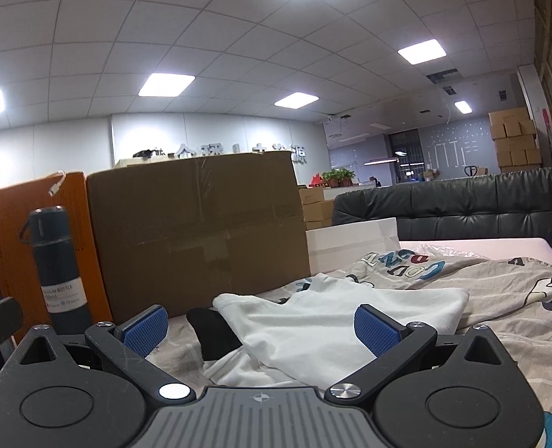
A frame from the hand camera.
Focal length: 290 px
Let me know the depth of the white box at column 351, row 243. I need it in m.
Roughly 0.627 m.
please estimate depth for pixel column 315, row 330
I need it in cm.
Roughly 25.6 cm.
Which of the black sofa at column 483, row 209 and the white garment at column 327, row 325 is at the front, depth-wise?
The white garment.
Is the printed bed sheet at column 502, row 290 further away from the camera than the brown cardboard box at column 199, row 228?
No.
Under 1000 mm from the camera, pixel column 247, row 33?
No.
